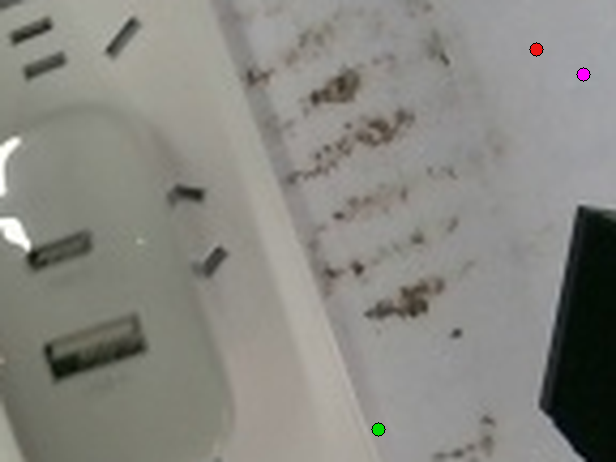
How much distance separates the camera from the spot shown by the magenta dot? 20.4 centimetres
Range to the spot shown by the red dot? 20.2 centimetres
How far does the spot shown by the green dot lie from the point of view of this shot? 20.1 centimetres
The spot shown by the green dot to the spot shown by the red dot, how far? 8.2 centimetres
